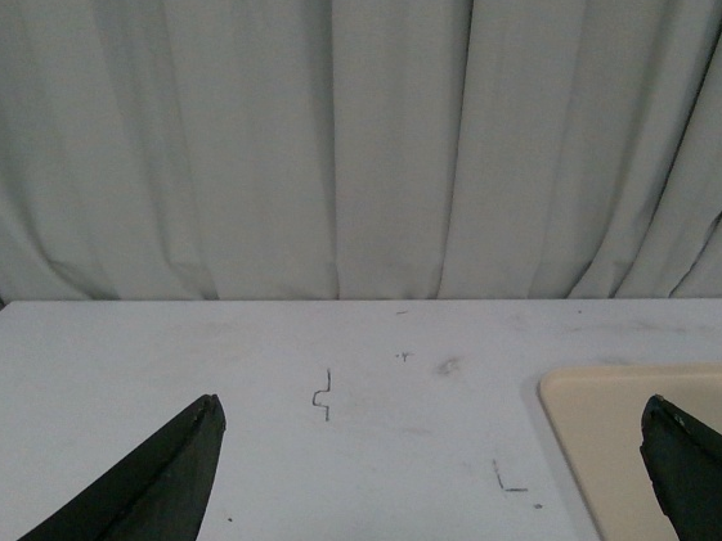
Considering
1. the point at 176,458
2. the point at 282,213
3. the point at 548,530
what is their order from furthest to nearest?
the point at 282,213 > the point at 548,530 > the point at 176,458

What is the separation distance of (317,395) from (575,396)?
0.241m

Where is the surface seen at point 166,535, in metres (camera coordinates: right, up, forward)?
(-0.030, -0.041, 0.078)

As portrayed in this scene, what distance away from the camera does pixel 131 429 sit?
1.440ft

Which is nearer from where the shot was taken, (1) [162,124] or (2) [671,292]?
(1) [162,124]

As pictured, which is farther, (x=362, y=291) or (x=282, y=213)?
(x=362, y=291)

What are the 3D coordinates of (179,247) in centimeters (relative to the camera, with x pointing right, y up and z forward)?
(-19.9, 2.5, 57.0)

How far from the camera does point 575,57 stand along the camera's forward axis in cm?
45.8

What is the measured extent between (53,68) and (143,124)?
0.261ft

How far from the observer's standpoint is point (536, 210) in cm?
53.7

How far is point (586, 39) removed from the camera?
459mm

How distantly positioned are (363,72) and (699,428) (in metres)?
0.423

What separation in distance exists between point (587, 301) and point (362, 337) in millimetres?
287

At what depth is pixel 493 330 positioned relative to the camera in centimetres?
56.6

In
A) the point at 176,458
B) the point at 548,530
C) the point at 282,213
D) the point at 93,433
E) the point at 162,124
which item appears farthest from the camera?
the point at 282,213

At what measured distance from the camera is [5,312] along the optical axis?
611 mm

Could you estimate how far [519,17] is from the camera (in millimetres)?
433

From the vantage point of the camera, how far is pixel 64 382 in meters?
0.496

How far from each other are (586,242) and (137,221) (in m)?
0.490

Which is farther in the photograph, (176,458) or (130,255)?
(130,255)

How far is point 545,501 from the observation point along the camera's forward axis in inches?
14.46

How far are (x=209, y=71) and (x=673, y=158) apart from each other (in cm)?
46.0

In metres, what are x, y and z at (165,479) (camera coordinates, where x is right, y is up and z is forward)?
(-0.029, -0.032, 0.076)
